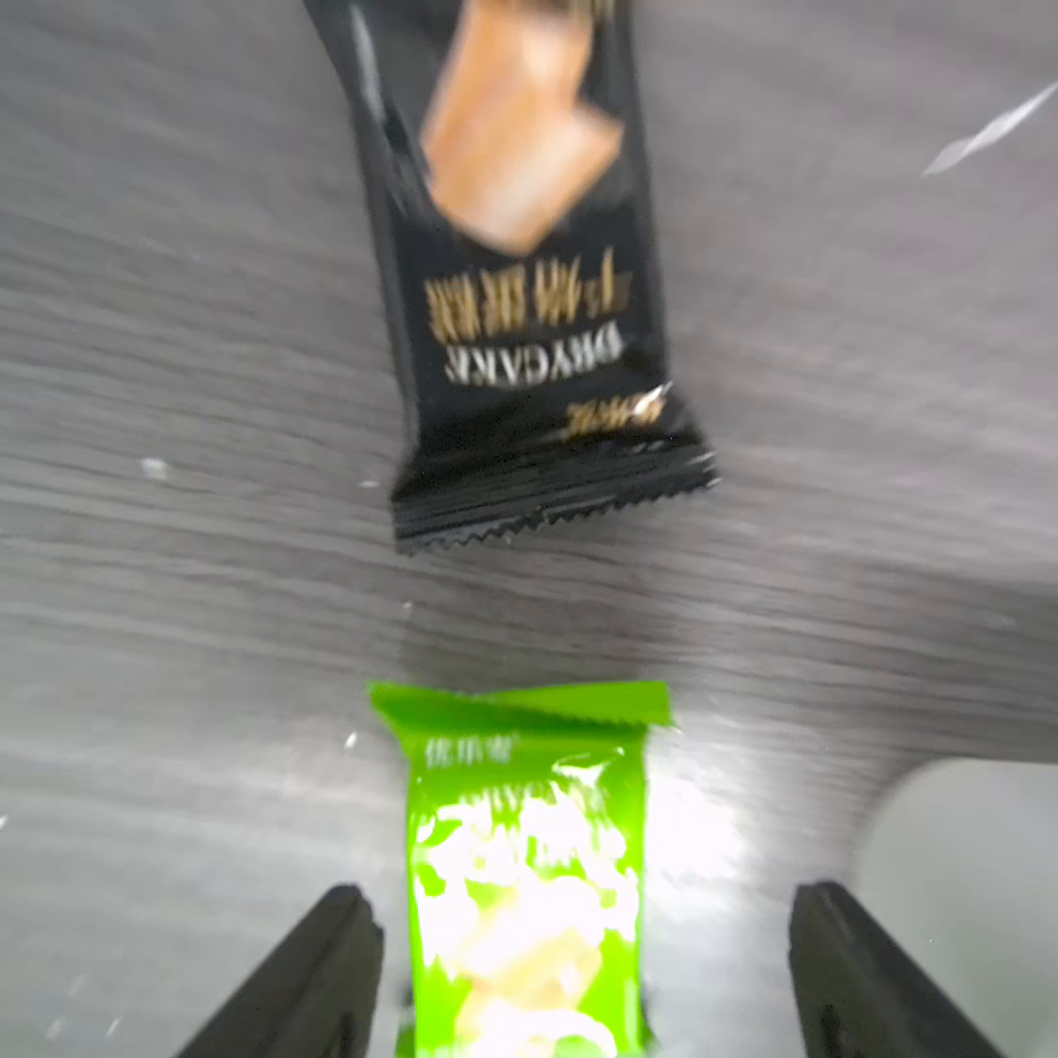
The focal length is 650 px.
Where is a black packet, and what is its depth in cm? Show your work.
Location: (522, 271)
Endpoints: (379, 272), (655, 226)
Size in pixels = √((655 - 379)² + (272 - 226)²) = 280 px
Actual size ≈ 4.4 cm
Distance from the camera = focal length × actual size / size in pixels = 650 × 4.4 / 280 = 10.2 cm
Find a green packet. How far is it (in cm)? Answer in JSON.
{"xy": [527, 883], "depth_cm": 11.9}
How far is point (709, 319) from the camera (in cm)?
11.8
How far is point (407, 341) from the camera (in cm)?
10.2
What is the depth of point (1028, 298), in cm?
12.1
